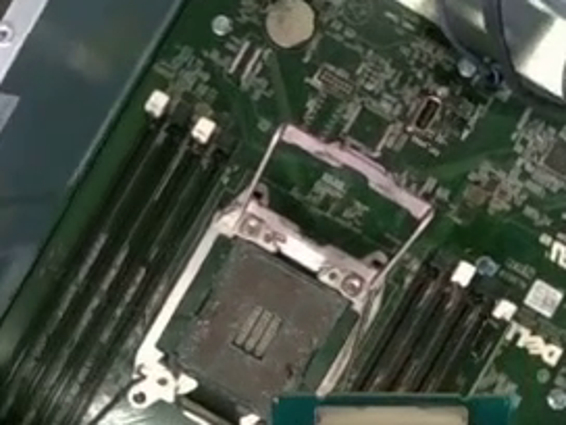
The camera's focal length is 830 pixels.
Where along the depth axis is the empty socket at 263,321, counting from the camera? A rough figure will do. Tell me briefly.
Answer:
The empty socket at 263,321 is at a depth of 336 millimeters.
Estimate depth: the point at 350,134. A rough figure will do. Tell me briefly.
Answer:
Looking through the camera, the point at 350,134 is about 333 millimeters away.
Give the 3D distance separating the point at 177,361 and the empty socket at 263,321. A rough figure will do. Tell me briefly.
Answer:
The distance separating the point at 177,361 and the empty socket at 263,321 is roughly 37 millimeters.
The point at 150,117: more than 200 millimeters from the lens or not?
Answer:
yes
